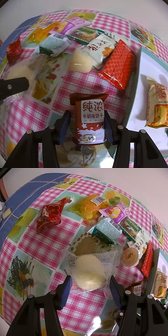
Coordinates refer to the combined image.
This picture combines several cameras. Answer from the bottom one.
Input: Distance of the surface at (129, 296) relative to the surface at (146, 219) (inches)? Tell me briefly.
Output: ~12.9 inches
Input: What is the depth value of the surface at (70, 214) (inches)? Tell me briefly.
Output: Maybe 7.3 inches.
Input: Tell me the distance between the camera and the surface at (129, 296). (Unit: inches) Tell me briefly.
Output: Somewhere near 2.3 inches.
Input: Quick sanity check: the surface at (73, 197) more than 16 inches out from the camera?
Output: No
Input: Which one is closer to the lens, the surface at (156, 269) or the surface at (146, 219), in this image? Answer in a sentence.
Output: It looks like the surface at (156, 269) is nearer.
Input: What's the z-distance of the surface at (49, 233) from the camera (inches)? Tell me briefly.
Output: Around 6.5 inches.
